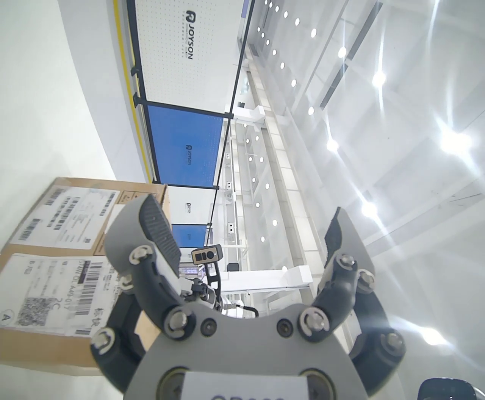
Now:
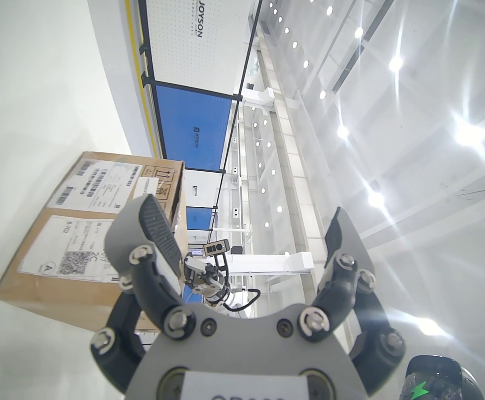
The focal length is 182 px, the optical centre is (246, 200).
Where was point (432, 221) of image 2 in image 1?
[427, 229]
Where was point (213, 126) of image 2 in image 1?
[206, 143]
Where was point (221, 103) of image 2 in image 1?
[212, 121]
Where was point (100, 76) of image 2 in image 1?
[77, 97]
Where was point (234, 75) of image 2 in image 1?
[225, 94]
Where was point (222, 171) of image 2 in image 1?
[216, 187]
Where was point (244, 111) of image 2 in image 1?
[236, 128]
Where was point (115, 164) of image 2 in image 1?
[89, 191]
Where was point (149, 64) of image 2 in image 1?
[141, 85]
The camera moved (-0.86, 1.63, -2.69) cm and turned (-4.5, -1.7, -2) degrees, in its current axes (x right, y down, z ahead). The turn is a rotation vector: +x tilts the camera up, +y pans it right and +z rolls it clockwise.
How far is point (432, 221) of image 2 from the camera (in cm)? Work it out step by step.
Match in image 1: (427, 229)
Lens distortion: too large to triangulate
Depth by eye ≈ 311.6 cm
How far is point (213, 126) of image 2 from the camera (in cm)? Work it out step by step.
Match in image 1: (206, 143)
Lens distortion: small
With the camera's turn undone = (206, 143) rotated by (4.5, 1.7, 2) degrees = (213, 126)
Parallax in x = 213 − 213 = 0 px, too small to triangulate
Depth by eye ≈ 267.8 cm
